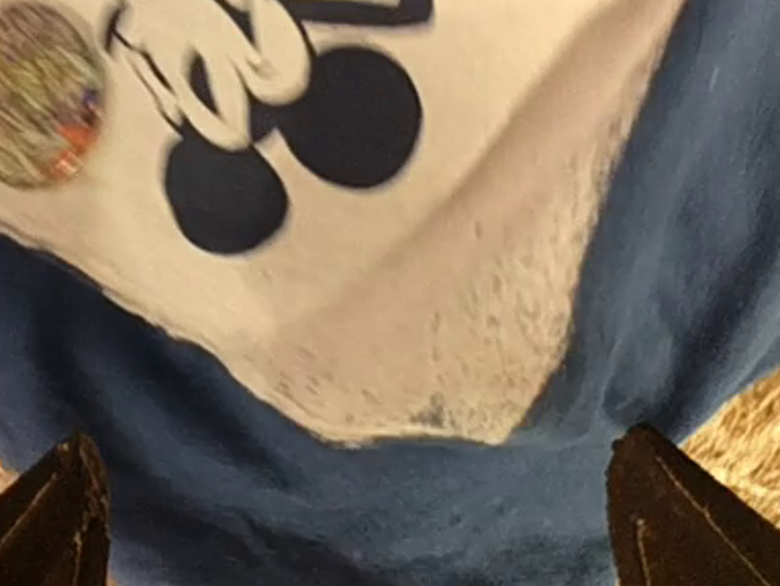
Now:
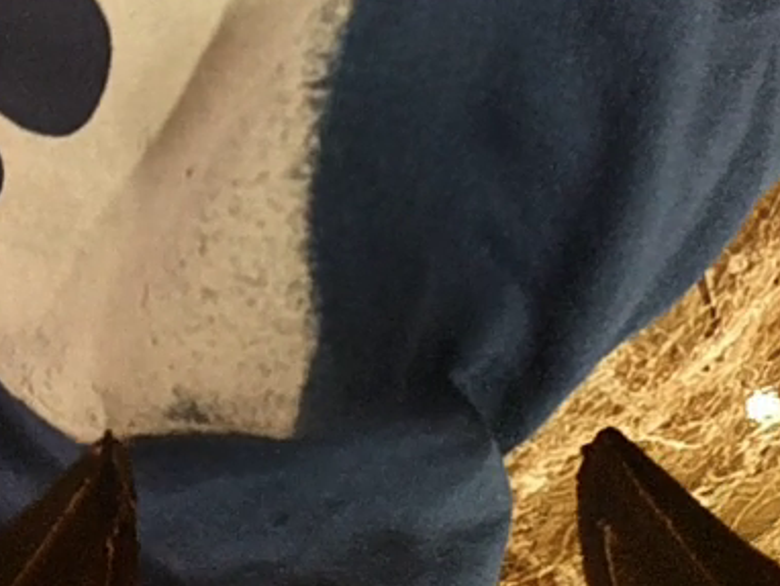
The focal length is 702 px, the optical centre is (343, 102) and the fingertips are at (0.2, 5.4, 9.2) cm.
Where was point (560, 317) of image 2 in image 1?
[703, 368]
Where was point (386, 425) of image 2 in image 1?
[565, 441]
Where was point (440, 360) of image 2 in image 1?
[608, 392]
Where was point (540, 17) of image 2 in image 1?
[730, 138]
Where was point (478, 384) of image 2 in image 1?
[626, 417]
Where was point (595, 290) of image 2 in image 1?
[735, 344]
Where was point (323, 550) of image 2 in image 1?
[483, 548]
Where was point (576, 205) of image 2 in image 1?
[730, 277]
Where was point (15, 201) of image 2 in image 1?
[298, 238]
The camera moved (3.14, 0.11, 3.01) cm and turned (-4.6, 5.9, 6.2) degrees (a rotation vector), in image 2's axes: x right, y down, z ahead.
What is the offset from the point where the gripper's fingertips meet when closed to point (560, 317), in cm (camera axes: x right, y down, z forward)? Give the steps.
Same point in image 1: (703, 368)
Lens distortion: too large to triangulate
Depth ≈ 10.5 cm
Right of the camera ≈ 3.5 cm
Down from the camera ≈ 3.4 cm
Offset = (right, down, depth) - fingertips = (3.5, 3.4, 10.5) - (0.2, 5.4, 9.2) = (3.3, -2.0, 1.3) cm
Between the fingers? no
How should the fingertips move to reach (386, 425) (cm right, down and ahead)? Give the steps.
Same point in image 1: (565, 441)
Lens distortion: too large to triangulate
Depth ≈ 10.8 cm
Right of the camera ≈ 0.7 cm
Down from the camera ≈ 5.4 cm
Offset = (right, down, depth) - fingertips = (0.7, 5.4, 10.8) - (0.2, 5.4, 9.2) = (0.5, 0.0, 1.6) cm
Between the fingers? maybe
